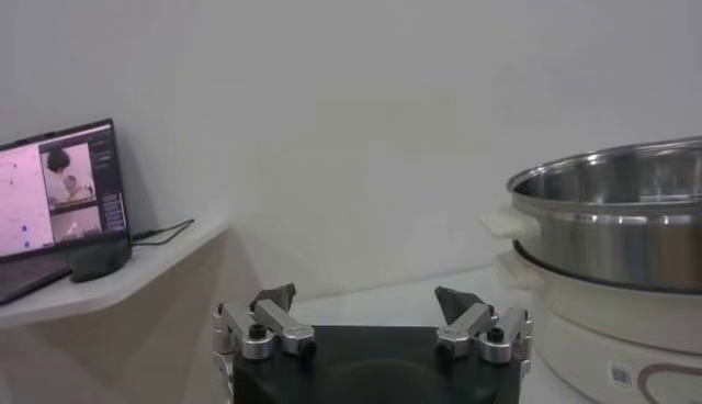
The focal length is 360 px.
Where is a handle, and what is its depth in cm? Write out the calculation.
Position in the image: (510, 225)
Opposite edges: (480, 222), (538, 222)
Apparent size = 538 - 480 = 58 px
Physical size ≈ 6.2 cm
Depth = focal length * physical size / apparent size = 360 * 6.2 / 58 = 38.5 cm
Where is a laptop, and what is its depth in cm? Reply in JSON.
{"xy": [61, 193], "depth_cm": 74.9}
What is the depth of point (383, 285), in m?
0.757
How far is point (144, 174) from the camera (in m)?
0.777
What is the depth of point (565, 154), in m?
0.671
